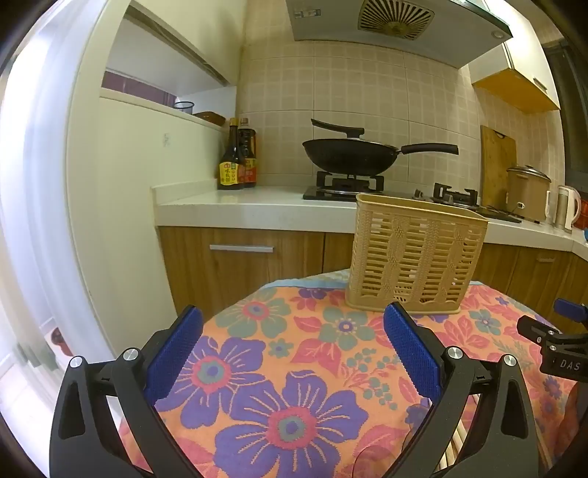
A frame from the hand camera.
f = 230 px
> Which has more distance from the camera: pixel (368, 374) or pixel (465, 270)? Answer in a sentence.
Pixel (465, 270) is further away.
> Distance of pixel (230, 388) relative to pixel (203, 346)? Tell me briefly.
Estimated: 6.4 centimetres.
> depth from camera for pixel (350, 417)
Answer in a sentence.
It's 14.0 centimetres away.
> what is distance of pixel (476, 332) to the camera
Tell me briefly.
Looks like 21.5 centimetres.
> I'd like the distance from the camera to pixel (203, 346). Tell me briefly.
21.2 centimetres from the camera.
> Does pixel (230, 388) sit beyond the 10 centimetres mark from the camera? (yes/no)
Yes.
